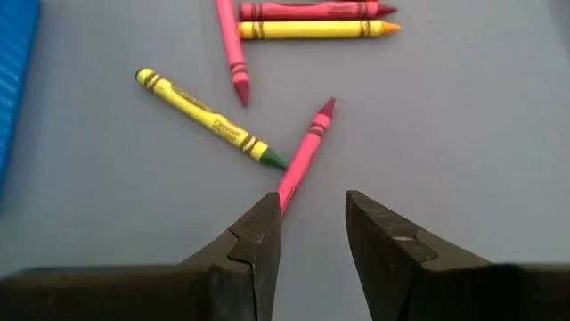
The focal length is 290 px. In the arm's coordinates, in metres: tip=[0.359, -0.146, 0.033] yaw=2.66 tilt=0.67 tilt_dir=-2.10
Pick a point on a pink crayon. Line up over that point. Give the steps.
Pink crayon: at (305, 152)
Going straight down, the gripper lands at: (302, 219)
Gap right in the picture ~ 0.001 m
Gap up in the picture ~ 0.031 m
Picture right, in the arm's axes = (cos(yaw), sin(yaw)) = (cos(2.66), sin(2.66)) = (-0.886, 0.463)
Picture up, in the arm's axes = (-sin(yaw), cos(yaw)) = (-0.463, -0.886)
Move = gap right * picture right + gap up * picture up = 0.001 * (-0.886, 0.463) + 0.031 * (-0.463, -0.886) = (-0.015, -0.027) m
Target = tip + move = (0.359, -0.146) + (-0.015, -0.027) = (0.344, -0.173) m
Distance to move = sqrt((-0.015)**2 + (-0.027)**2) = 0.031 m
Lined up to begin with (within 0.02 m)? 0.031 >= 0.02, so no
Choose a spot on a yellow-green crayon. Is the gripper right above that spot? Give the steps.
Yellow-green crayon: at (207, 116)
Going straight down, the gripper lands at: (302, 219)
Gap right in the picture ~ -0.049 m
Gap up in the picture ~ 0.049 m
Picture right, in the arm's axes = (cos(yaw), sin(yaw)) = (cos(2.66), sin(2.66)) = (-0.886, 0.463)
Picture up, in the arm's axes = (-sin(yaw), cos(yaw)) = (-0.463, -0.886)
Move = gap right * picture right + gap up * picture up = -0.049 * (-0.886, 0.463) + 0.049 * (-0.463, -0.886) = (0.021, -0.066) m
Target = tip + move = (0.359, -0.146) + (0.021, -0.066) = (0.380, -0.212) m
Distance to move = sqrt(0.021**2 + (-0.066)**2) = 0.069 m
Lined up (within 0.02 m)? 0.069 >= 0.02, so no
